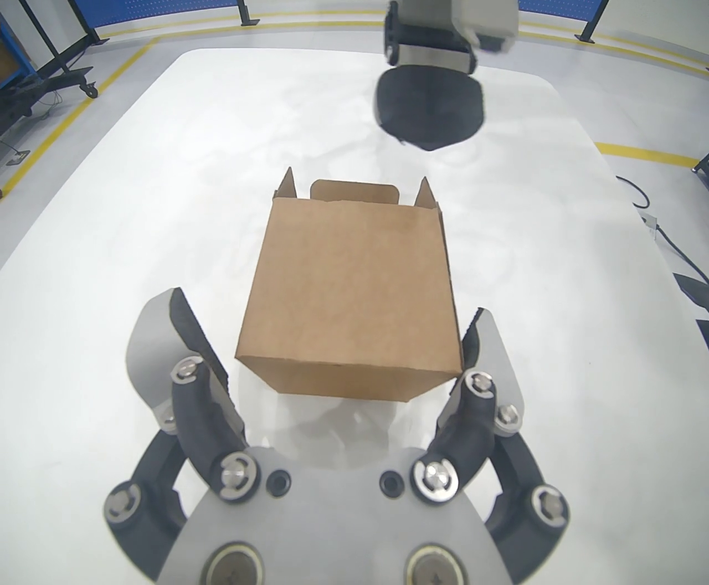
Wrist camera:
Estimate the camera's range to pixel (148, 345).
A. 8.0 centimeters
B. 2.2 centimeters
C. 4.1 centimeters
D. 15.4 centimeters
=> A.
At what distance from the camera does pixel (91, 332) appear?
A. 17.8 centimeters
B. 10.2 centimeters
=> A.
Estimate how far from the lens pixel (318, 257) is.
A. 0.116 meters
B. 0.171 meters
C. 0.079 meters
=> A.
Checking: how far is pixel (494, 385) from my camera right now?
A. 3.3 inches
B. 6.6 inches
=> A.
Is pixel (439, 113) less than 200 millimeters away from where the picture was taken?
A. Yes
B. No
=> A.
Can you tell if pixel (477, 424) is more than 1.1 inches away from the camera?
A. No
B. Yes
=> B.
